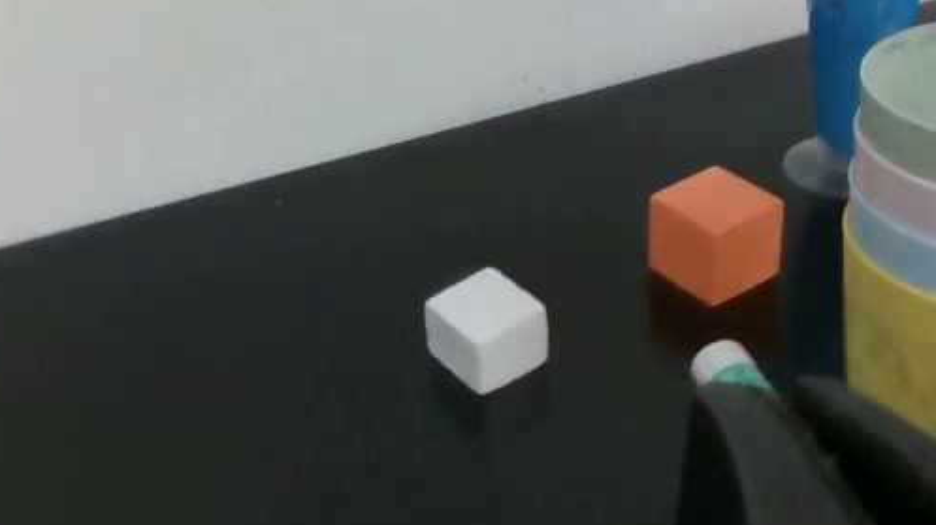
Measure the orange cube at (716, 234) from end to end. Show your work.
Actual span ≈ 6.2 cm
Edges: (716, 166), (716, 303)
Apparent span = 303 - 166 = 137 px
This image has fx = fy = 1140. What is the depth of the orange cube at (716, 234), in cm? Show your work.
Depth = focal length * actual span / apparent span = 1140 * 6.2 / 137 = 51.6 cm
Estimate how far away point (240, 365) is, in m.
0.487
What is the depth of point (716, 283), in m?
0.477
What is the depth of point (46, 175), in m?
0.589
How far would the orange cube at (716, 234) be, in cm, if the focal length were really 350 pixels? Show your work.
Depth = focal length * actual span / apparent span = 350 * 6.2 / 137 = 15.8 cm
